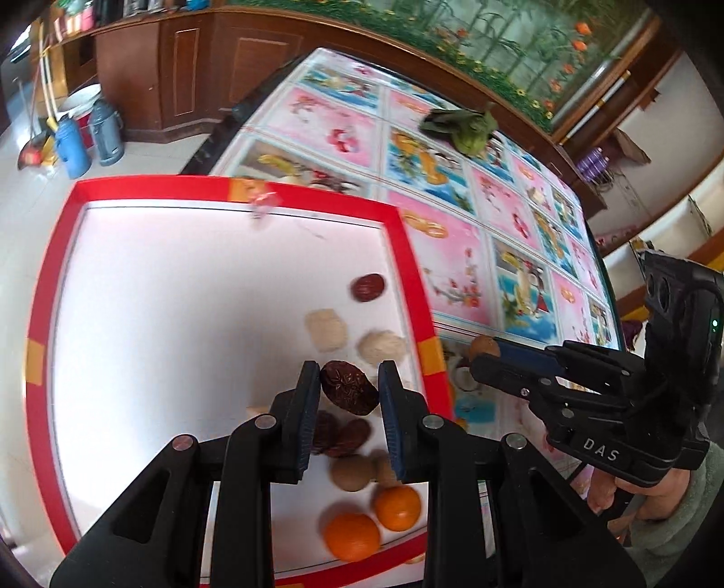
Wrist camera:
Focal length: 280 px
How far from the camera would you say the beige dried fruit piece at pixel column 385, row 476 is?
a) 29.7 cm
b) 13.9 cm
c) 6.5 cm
b
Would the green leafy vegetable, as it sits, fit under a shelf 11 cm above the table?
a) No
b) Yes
b
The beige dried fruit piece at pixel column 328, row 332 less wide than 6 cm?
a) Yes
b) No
a
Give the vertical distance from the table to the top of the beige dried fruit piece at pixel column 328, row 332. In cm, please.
2.2 cm
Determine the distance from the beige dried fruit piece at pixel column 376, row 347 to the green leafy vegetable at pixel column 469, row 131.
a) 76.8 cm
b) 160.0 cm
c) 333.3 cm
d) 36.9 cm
d
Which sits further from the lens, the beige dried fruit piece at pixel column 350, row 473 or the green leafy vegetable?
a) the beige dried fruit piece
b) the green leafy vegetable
b
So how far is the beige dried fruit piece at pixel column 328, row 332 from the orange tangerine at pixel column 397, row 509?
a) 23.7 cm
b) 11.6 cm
b
